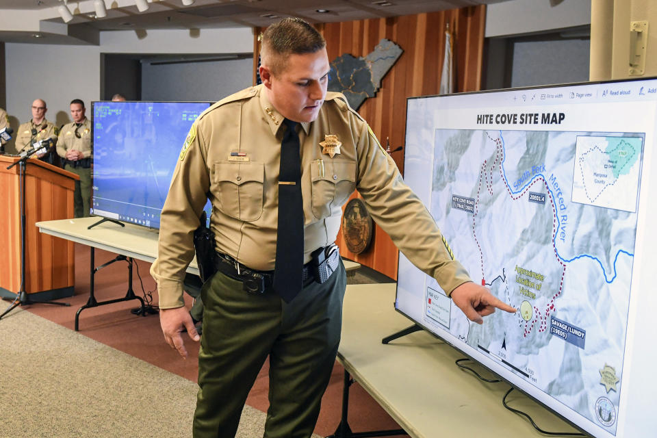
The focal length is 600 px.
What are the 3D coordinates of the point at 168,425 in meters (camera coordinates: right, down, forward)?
(-0.70, 0.90, 2.63)

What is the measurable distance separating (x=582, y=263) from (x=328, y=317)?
2.38 feet

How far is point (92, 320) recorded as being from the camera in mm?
4066

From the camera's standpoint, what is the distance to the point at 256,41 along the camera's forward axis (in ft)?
26.0

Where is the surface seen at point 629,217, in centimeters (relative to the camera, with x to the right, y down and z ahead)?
(63, 0, 126)

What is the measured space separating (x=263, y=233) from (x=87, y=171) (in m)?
6.56

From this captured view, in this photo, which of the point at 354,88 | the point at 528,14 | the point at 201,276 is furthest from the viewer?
the point at 354,88

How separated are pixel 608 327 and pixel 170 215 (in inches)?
45.6

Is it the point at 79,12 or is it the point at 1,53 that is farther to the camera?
the point at 1,53

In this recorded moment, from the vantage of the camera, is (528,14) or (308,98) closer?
(308,98)

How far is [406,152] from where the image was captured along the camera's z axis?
2268 millimetres

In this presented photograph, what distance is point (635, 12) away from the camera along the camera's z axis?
2.05 m

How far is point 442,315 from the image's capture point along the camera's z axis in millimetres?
2025

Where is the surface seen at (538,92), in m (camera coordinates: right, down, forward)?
(0.54, -0.33, 1.55)

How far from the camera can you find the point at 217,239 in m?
1.76

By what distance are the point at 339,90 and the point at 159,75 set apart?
530 cm

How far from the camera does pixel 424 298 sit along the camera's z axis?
2.13m

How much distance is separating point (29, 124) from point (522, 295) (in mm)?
8638

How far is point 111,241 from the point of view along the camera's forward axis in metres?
3.38

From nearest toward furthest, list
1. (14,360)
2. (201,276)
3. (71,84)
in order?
(201,276) < (14,360) < (71,84)

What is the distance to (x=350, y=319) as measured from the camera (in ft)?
7.92

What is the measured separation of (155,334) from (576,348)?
2976mm

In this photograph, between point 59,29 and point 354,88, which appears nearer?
point 354,88
